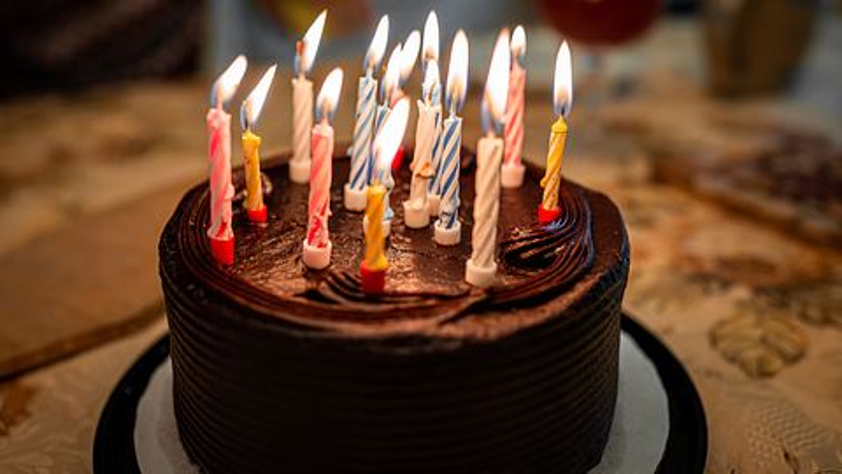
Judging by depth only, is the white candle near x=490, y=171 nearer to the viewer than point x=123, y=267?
yes
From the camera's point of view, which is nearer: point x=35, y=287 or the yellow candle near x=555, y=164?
Looking at point x=35, y=287 and the yellow candle near x=555, y=164, the camera sits closer to the yellow candle near x=555, y=164.
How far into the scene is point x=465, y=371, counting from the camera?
In camera coordinates, point x=465, y=371 has a depth of 487 mm.
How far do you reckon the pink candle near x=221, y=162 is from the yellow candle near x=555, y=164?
distance from the pink candle near x=221, y=162 to the yellow candle near x=555, y=164 is roughly 138 mm
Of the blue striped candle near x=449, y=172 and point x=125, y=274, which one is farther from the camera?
As for point x=125, y=274 and the blue striped candle near x=449, y=172, the farther away is point x=125, y=274.
